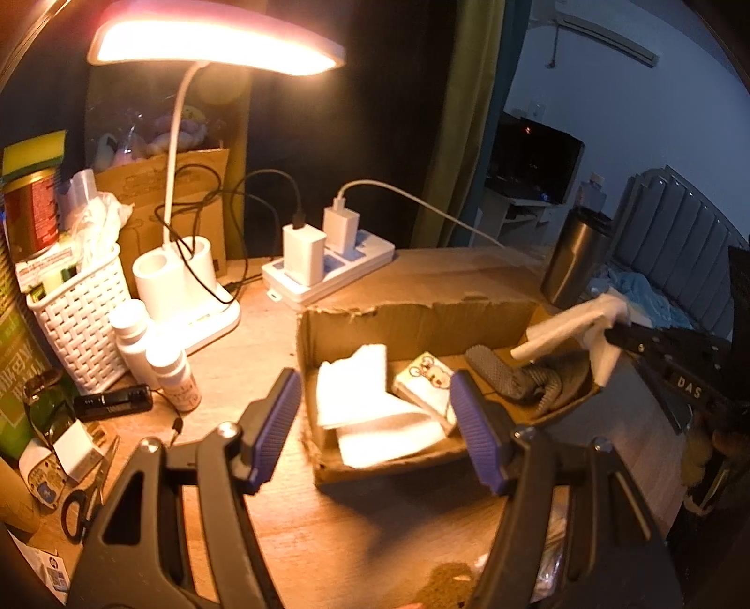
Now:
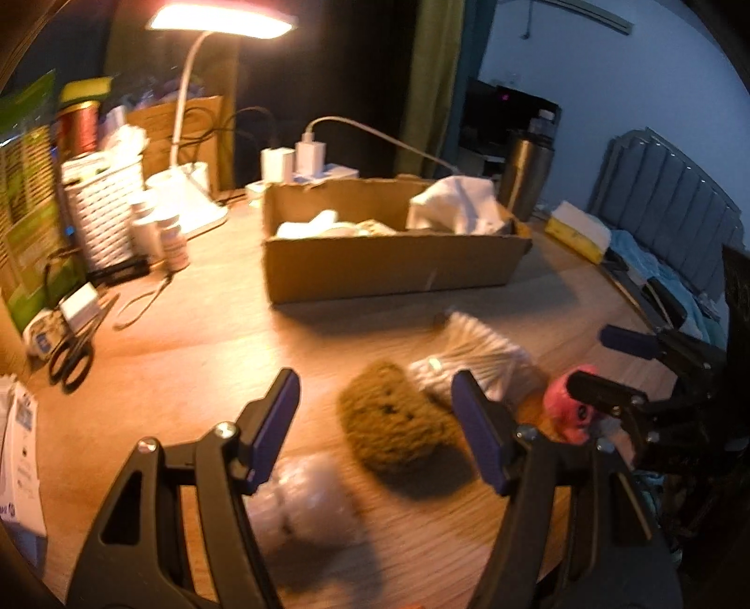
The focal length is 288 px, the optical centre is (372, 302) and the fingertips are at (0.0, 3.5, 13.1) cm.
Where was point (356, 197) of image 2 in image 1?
[412, 327]
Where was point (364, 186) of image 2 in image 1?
[423, 311]
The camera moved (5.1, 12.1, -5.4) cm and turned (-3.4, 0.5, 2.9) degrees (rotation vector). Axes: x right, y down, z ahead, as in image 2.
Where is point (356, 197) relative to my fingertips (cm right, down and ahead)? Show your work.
Same point in image 1: (412, 327)
Lens distortion: small
With the camera's turn undone = (412, 327) rotated by (3.4, -0.5, -2.9) degrees = (410, 308)
Disparity in y = 308 − 197 = 111 px
Pixels from centre = 308 − 302 = 6 px
Depth = (focal length × move down − pixels from centre × move ahead) / disparity = (288 × 12.1 − 6 × (-5.4)) / 111 = (3484.8 − (-32.4)) / 111 = 3517.2 / 111 = 31.7 cm
Right of the camera ≈ -1.8 cm
Down from the camera ≈ -12.1 cm
Offset = (right, down, depth) − fingertips = (-1.8, -12.1, 31.7) − (0.0, 3.5, 13.1) = (-1.8, -15.6, 18.6) cm
Would the fingertips close on that exact spot? no
